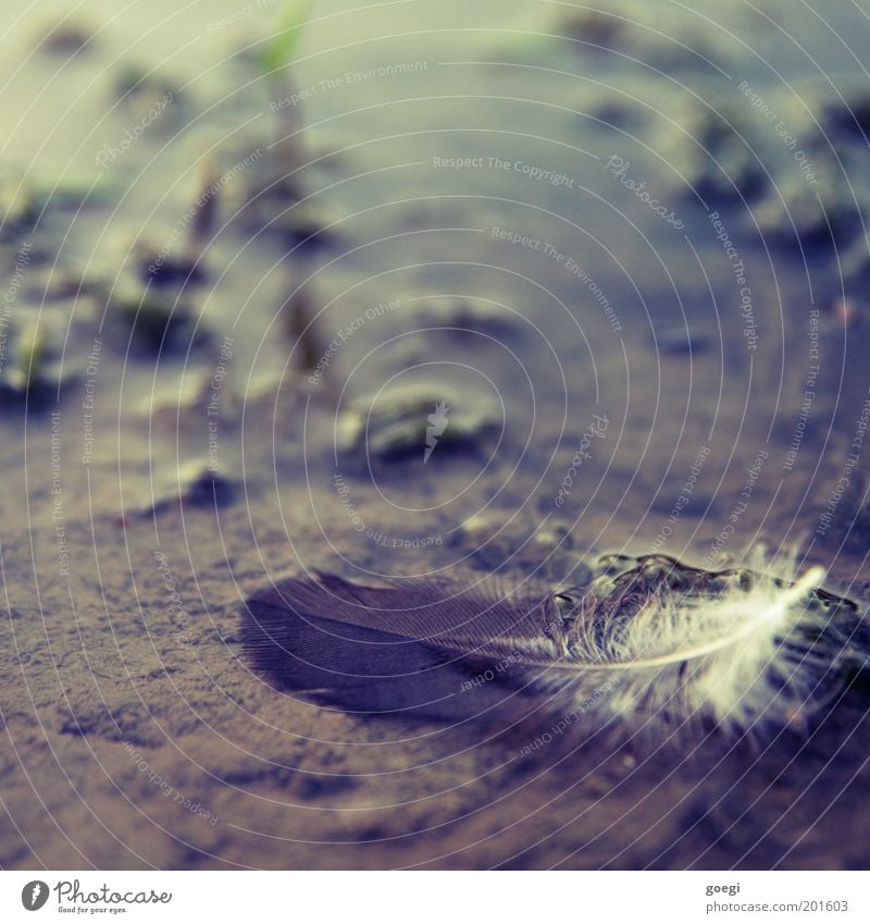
What's the depth of pixel (628, 248) in this frame?
Options: 225 mm | 104 mm
-> 225 mm
Range to pixel (268, 390)?
Options: 213 mm | 107 mm | 425 mm
-> 213 mm
How far is the small stone @ (415, 423) from me, looking through this camera?
Options: 208 mm | 305 mm | 446 mm | 654 mm
-> 208 mm
camera to pixel (22, 162) distance pls
Options: 115 mm | 235 mm
-> 235 mm
what is distance of pixel (738, 384) to the camera
Options: 1009 mm | 463 mm | 2200 mm | 212 mm
-> 212 mm
